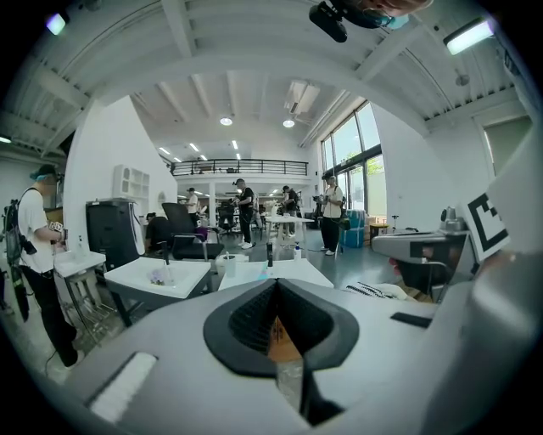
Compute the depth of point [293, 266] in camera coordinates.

88.7 cm

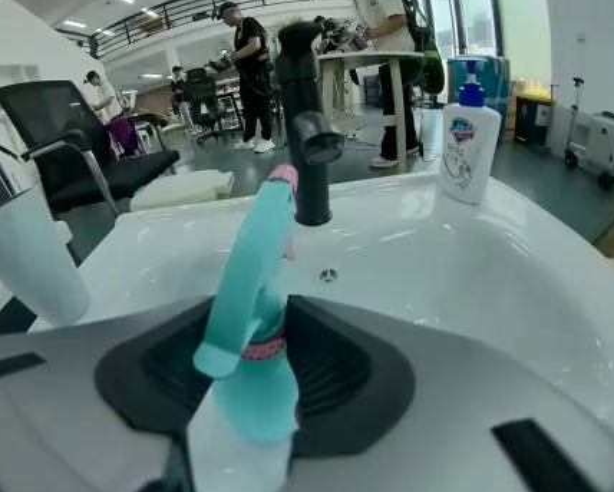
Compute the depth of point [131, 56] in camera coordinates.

276.4 cm

